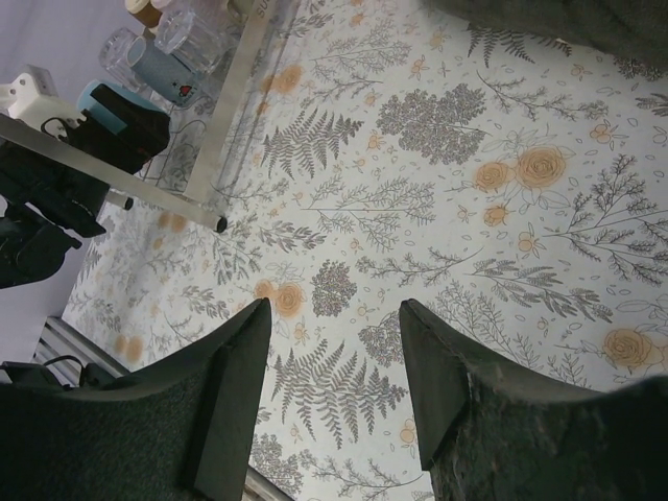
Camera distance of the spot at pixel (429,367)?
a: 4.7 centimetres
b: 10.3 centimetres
b
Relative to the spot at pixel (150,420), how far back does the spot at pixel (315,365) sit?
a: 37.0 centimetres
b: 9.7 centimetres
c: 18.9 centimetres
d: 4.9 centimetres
a
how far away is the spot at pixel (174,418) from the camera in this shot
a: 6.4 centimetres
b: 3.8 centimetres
a
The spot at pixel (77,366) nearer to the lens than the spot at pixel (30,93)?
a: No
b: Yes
a
